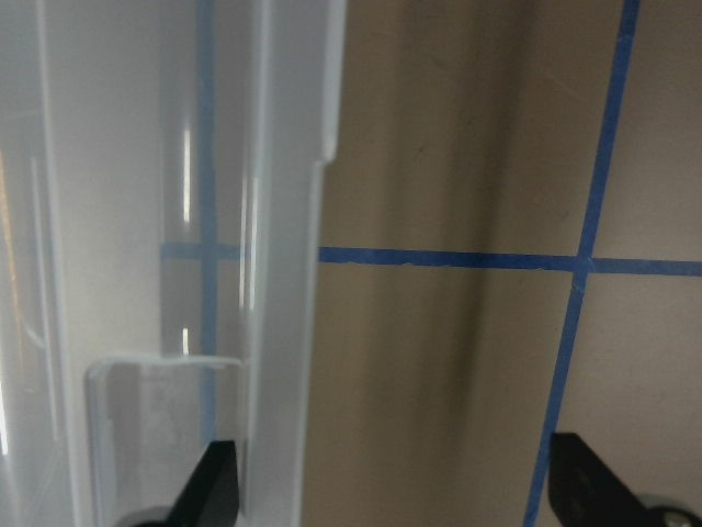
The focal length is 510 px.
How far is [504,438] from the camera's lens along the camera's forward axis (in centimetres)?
36.5

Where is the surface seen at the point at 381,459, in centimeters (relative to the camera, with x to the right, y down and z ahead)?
(2.0, 13.8, 36.0)

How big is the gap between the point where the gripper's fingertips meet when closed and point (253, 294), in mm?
176

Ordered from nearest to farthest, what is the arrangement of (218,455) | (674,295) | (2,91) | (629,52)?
(218,455) → (2,91) → (629,52) → (674,295)

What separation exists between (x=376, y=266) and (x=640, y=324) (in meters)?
0.188

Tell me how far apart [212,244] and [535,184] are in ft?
0.656

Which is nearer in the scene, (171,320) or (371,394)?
(171,320)

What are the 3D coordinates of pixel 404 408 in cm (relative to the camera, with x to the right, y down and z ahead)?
(3.5, 10.0, 35.0)

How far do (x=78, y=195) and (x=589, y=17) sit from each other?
0.307 m

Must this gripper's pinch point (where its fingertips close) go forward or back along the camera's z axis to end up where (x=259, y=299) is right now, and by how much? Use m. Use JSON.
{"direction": "forward", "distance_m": 0.157}

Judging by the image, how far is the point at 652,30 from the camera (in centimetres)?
29.3

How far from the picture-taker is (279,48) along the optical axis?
278mm

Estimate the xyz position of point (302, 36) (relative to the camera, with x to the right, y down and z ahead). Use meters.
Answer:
(-0.028, -0.123, 0.277)

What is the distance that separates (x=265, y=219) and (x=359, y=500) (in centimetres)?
21.5

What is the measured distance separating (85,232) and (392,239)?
0.180 metres

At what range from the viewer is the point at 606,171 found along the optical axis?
1.034 feet

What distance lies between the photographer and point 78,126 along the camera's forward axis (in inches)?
10.93

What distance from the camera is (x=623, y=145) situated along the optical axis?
0.311m

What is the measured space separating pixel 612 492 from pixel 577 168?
0.794 feet

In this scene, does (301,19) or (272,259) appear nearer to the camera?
(301,19)

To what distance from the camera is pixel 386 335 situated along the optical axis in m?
0.333

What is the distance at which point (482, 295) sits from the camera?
331 millimetres

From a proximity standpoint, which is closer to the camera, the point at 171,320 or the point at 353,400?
the point at 171,320

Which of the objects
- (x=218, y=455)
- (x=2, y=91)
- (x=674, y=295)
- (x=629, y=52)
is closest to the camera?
(x=218, y=455)

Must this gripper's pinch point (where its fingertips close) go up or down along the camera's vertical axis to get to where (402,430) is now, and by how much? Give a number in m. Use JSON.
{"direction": "down", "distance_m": 0.059}

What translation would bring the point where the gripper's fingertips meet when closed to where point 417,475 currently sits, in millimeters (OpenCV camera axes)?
(34, 95, 207)

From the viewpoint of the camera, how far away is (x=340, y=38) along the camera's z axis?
27.9 centimetres
